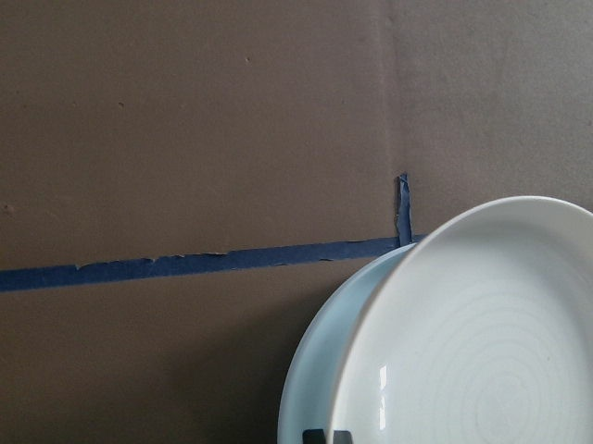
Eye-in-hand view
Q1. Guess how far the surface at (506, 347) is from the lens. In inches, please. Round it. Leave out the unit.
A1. 8

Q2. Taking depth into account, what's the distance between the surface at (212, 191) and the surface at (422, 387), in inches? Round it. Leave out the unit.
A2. 5

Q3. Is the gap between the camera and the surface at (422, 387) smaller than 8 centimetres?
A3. No

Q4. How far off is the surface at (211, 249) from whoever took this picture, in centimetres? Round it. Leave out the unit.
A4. 22

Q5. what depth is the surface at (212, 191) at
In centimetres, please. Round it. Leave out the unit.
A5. 22

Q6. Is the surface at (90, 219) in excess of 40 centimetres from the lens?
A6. No

